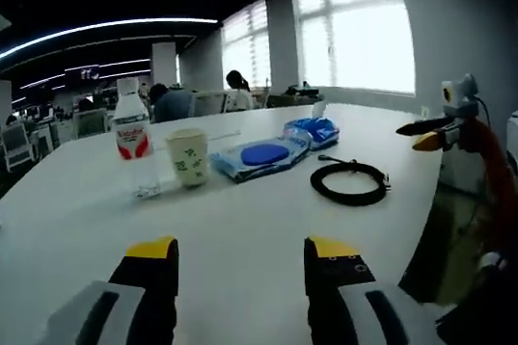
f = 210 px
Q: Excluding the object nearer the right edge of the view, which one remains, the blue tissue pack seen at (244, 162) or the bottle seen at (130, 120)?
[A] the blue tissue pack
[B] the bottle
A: [B]
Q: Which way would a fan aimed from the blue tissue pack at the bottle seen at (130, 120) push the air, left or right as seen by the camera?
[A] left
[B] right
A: [A]
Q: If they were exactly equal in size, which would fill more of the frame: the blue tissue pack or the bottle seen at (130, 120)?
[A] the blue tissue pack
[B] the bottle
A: [B]
